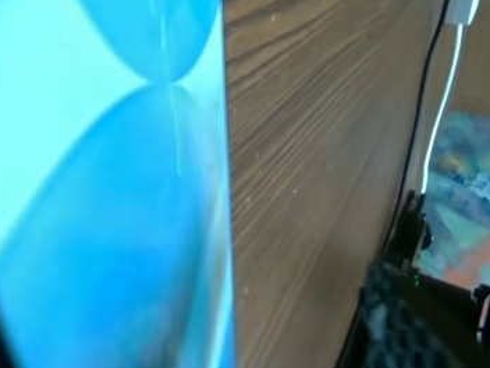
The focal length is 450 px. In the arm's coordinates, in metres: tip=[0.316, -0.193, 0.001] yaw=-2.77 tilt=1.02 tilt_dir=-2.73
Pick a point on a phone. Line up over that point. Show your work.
Phone: pixel (46, 108)
Going straight down, the gripper lands at: (197, 271)
Offset right in the image ≈ -0.031 m
Offset up in the image ≈ 0.050 m
Image right, in the arm's axes = (cos(yaw), sin(yaw)) = (cos(-2.77), sin(-2.77)) = (-0.932, -0.363)
Image up, in the arm's axes = (-sin(yaw), cos(yaw)) = (0.363, -0.932)
Move = offset right × image right + offset up × image up = -0.031 × (-0.932, -0.363) + 0.050 × (0.363, -0.932) = (0.047, -0.035) m
Target = tip + move = (0.316, -0.193) + (0.047, -0.035) = (0.363, -0.228) m
Length of the move = √(0.047² + (-0.035)²) = 0.059 m
Lined up before the move (within 0.02 m)? 0.059 ≥ 0.02, so no
